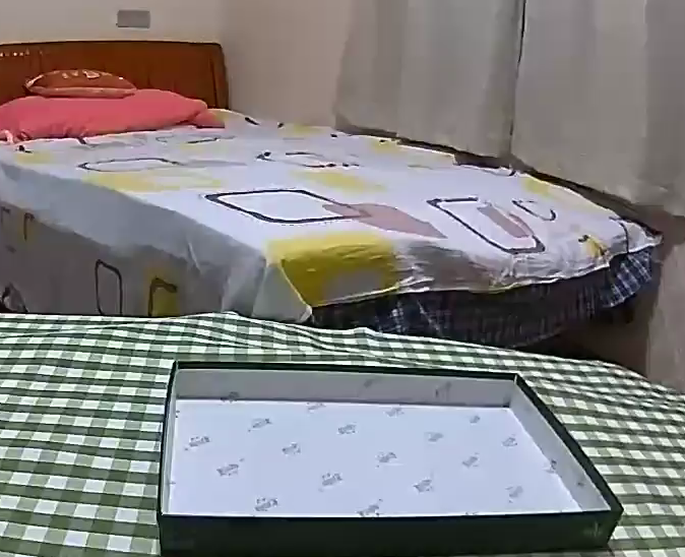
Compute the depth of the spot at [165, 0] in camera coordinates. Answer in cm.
278.7 cm
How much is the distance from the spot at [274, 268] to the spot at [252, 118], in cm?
229.5 cm
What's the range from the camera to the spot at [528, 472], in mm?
496 mm
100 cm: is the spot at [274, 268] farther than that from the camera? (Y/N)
N
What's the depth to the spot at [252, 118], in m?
2.909 m
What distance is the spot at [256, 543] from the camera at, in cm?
35.1 cm
